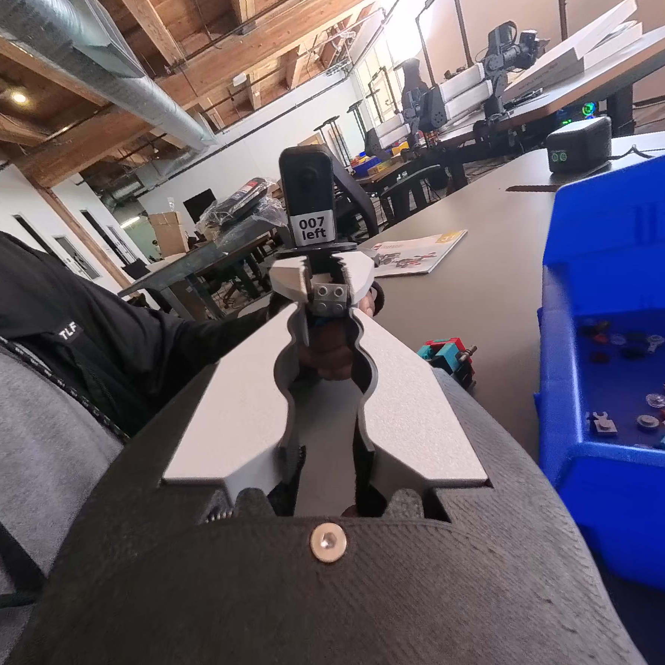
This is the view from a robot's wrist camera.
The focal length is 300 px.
> need distance point (226, 434) to point (56, 193)
Report lengths in centimeters. Number only.
653
> need distance point (525, 78) to point (65, 398)
Report lengths in centimeters. Number only.
193
> need distance point (248, 60) to point (41, 503)
Report lengths in centimeters. Number only.
613
